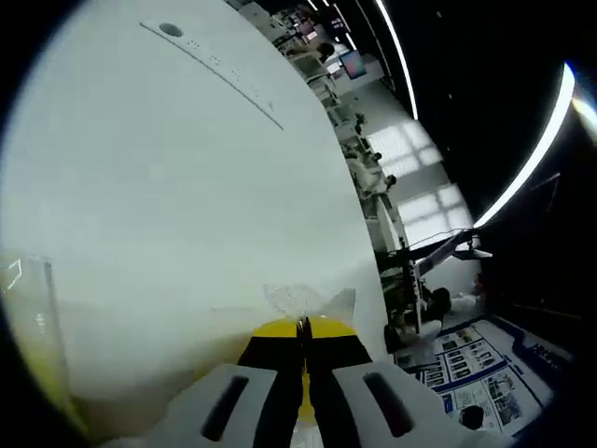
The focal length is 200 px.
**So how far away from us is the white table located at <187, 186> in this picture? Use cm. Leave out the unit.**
12.0

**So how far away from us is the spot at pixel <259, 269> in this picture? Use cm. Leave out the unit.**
15.9

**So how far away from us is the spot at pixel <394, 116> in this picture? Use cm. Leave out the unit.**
471.3

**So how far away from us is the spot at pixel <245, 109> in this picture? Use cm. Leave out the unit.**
21.9

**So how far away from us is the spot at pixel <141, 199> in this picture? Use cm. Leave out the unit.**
8.6

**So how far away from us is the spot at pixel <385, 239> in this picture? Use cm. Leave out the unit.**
184.1

